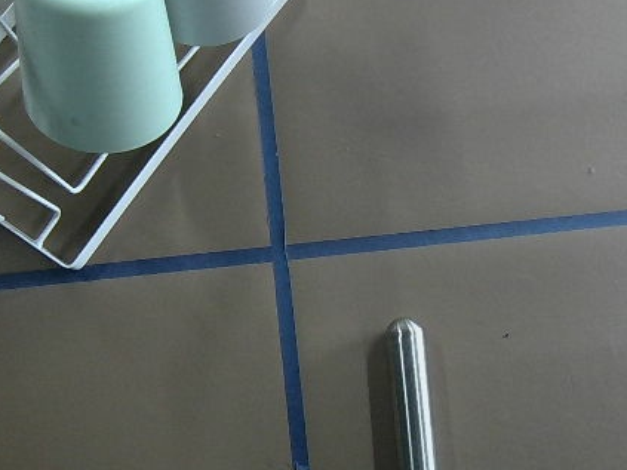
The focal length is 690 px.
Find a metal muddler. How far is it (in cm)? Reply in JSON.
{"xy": [405, 335], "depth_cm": 41.1}
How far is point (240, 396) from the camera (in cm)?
41.7
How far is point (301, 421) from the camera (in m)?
0.418
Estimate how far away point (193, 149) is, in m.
0.432
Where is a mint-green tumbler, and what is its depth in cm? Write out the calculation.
Location: (101, 91)
Edges: (19, 42), (170, 29)
Size in pixels = √((170 - 19)² + (42 - 29)²) = 152 px
Real size ≈ 6.4 cm
Distance from the camera = focal length × real size / size in pixels = 690 × 6.4 / 152 = 29.1 cm
